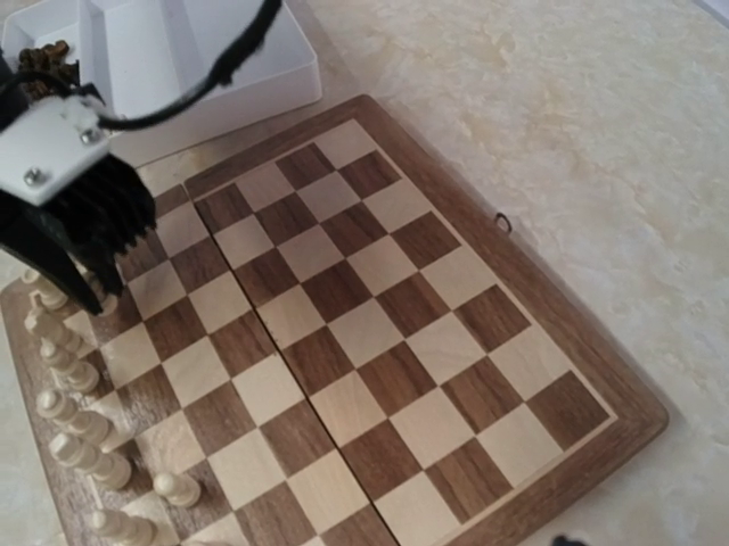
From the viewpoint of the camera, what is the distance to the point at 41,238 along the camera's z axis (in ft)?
0.802

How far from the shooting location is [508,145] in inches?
15.57

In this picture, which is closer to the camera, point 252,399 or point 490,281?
point 252,399

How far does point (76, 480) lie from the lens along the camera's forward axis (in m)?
0.275

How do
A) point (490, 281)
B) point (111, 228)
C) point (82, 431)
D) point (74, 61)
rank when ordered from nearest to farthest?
point (111, 228) → point (82, 431) → point (490, 281) → point (74, 61)

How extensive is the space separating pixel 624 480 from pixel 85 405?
0.288 meters

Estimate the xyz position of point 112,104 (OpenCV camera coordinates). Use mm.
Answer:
(-212, -146, 467)

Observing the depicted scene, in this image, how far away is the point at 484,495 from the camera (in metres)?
0.252

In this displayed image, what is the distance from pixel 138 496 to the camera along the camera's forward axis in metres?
0.268

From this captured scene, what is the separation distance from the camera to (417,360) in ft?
0.957

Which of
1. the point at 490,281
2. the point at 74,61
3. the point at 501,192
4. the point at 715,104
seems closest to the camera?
the point at 490,281

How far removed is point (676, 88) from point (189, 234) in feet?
1.245

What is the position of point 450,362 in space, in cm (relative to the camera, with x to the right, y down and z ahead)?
(4.6, 4.5, 28.9)

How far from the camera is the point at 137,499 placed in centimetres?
26.7

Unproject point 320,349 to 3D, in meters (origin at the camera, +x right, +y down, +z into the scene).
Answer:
(-0.020, 0.040, 0.300)

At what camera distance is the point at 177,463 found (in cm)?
27.5

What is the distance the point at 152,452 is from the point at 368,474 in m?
0.111

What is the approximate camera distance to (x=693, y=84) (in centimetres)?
41.3

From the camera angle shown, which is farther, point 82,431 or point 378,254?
point 378,254

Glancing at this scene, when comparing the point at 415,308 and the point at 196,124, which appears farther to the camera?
the point at 196,124

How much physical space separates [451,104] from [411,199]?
0.387ft

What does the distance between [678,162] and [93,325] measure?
0.398 metres

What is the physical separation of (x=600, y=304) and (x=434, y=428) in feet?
0.425
